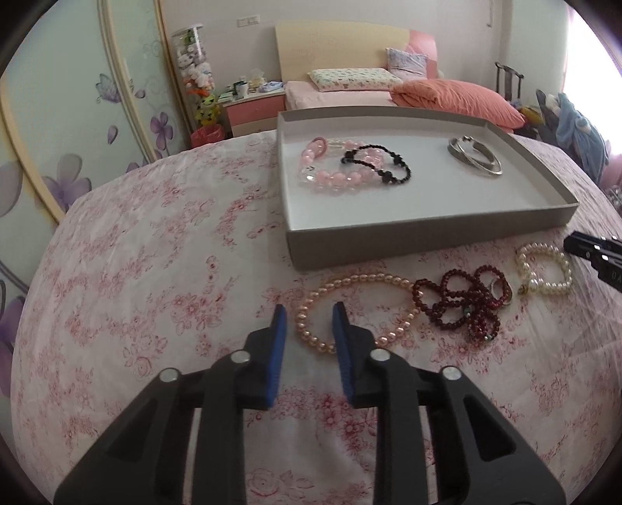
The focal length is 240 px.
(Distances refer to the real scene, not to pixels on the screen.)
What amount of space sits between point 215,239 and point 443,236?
16.4 centimetres

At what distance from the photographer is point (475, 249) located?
0.150 metres

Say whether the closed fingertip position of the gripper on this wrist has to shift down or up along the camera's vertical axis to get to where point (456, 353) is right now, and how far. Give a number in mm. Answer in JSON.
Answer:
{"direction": "down", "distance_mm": 22}

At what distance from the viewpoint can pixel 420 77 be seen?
1497 mm

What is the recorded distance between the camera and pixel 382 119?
10.45 inches

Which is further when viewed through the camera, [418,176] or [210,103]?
[210,103]

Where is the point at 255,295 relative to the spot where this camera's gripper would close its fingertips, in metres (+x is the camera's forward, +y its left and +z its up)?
(0.011, 0.033, 0.009)

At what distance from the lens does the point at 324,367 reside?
11.2 cm

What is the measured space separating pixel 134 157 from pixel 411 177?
1.386 m

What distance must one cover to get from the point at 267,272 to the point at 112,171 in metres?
1.175

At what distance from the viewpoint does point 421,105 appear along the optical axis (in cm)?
98.3

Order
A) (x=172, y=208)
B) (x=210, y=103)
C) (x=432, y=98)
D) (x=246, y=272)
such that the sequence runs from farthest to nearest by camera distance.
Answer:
(x=210, y=103) → (x=432, y=98) → (x=172, y=208) → (x=246, y=272)

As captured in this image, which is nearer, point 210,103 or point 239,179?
point 239,179

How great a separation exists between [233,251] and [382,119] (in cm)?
24.9

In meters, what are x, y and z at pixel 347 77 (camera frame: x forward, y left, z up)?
(1.356, -0.268, 1.260)

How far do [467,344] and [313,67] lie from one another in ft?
7.046

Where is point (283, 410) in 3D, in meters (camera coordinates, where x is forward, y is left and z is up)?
(0.099, 0.013, -0.078)

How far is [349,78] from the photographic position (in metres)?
1.349

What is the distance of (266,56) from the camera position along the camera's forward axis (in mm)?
1452

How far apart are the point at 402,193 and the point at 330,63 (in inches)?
80.47

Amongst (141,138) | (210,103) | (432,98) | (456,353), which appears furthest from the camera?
(210,103)

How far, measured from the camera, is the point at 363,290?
0.456 feet

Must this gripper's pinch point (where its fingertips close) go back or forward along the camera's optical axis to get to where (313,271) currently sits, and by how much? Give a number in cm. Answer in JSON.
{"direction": "forward", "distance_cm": 1.9}

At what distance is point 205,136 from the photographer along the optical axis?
1.533 m

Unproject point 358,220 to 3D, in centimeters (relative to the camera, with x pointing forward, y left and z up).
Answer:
(17.2, -3.5, 2.4)

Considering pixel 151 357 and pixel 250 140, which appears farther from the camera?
pixel 250 140

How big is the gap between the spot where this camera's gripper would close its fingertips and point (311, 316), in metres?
0.002
